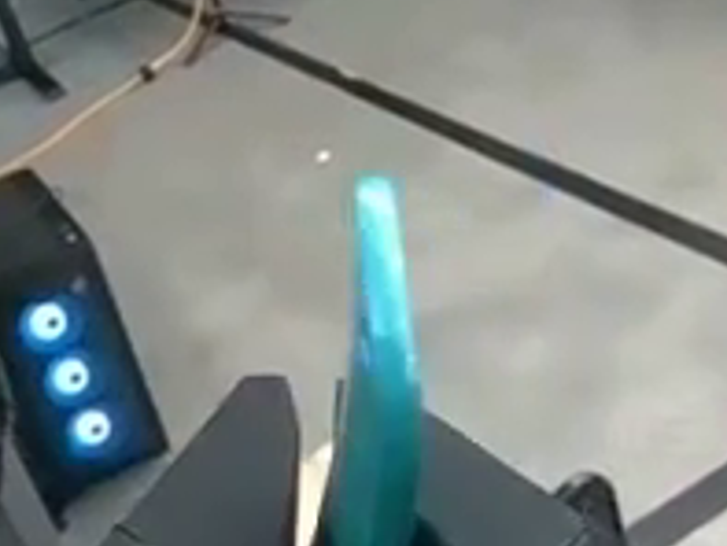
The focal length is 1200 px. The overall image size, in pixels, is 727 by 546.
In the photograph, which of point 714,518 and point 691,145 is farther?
point 691,145

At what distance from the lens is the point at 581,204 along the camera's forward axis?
8.678 ft

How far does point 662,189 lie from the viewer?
2.62 m

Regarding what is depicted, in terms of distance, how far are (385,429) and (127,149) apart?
3.58 meters

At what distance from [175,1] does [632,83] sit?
211.0cm

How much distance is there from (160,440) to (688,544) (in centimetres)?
96.1

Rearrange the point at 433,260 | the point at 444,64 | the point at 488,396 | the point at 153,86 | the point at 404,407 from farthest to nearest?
the point at 153,86, the point at 444,64, the point at 433,260, the point at 488,396, the point at 404,407

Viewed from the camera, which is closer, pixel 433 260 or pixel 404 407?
pixel 404 407

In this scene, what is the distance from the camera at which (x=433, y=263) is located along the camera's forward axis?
260.3cm

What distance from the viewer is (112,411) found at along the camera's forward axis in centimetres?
218.2

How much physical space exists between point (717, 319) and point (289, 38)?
6.932 feet

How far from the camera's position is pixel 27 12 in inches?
194.59

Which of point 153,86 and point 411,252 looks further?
point 153,86

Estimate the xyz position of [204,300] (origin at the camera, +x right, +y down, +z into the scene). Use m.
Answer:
(-0.369, 0.061, 2.736)

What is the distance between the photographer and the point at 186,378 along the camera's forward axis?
250.2 centimetres

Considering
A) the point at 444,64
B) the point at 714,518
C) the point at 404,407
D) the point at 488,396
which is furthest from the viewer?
the point at 444,64

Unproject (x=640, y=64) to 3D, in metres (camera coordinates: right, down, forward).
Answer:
(0.686, -0.529, 3.114)

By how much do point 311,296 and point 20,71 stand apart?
7.110 feet

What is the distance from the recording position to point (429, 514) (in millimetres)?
80

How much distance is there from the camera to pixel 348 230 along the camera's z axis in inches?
111.04

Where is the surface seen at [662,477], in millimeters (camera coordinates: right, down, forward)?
(453, 314, 1929)

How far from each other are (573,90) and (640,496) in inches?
56.60

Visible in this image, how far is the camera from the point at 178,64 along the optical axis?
158.56 inches
